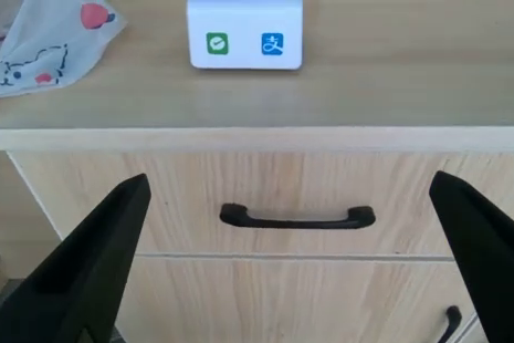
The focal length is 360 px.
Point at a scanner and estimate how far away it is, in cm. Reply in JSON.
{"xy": [245, 32], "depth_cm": 29.1}
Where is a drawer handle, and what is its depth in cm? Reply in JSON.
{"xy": [297, 224], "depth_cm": 31.1}
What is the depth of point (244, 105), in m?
0.28
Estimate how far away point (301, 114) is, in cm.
26.8
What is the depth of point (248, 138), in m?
0.26
